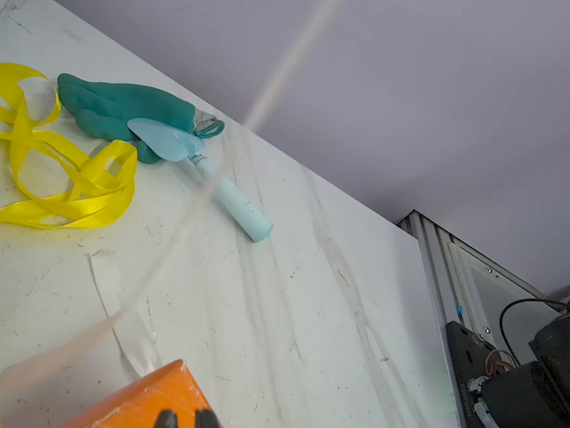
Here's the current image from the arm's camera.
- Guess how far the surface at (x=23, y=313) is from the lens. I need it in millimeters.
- around 203 mm
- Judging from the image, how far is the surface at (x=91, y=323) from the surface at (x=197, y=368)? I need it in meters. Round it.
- around 0.09 m
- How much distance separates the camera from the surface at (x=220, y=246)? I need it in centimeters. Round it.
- around 36 cm
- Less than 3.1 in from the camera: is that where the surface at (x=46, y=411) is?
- no
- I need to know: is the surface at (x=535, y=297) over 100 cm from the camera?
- no
